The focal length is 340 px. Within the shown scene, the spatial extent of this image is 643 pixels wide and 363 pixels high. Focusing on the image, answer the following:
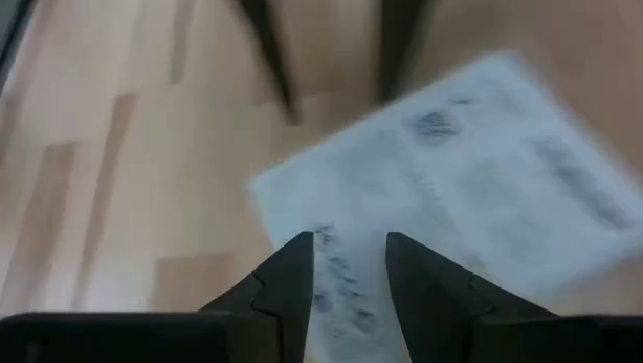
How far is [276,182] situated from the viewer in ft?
0.50

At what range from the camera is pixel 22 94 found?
220 mm

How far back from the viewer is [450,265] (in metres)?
0.08

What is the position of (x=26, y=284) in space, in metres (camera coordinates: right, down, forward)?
(-0.145, 0.051, 0.163)

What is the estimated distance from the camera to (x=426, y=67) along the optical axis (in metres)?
0.16

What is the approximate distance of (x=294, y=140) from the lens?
0.525 ft

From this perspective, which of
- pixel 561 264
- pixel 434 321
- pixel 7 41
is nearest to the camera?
pixel 434 321

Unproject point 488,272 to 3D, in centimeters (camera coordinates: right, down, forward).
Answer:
(5.9, 3.2, 12.0)

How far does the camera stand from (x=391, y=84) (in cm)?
15.4

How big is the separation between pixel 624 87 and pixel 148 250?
0.21 metres

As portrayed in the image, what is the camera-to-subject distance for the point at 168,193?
165 millimetres

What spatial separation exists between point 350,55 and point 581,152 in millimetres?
108

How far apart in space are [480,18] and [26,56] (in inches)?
11.44

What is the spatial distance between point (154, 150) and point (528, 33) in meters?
0.19

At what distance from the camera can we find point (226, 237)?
0.490ft

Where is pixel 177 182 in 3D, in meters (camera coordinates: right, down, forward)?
(-0.071, 0.000, 0.166)

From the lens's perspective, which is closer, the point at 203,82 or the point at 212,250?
the point at 212,250

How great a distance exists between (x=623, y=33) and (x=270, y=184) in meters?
0.16

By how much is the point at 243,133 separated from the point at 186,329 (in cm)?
14.1

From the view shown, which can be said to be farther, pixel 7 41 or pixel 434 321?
pixel 7 41

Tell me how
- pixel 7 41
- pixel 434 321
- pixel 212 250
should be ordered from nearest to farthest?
pixel 434 321
pixel 212 250
pixel 7 41

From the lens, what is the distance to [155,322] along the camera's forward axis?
3.5 centimetres
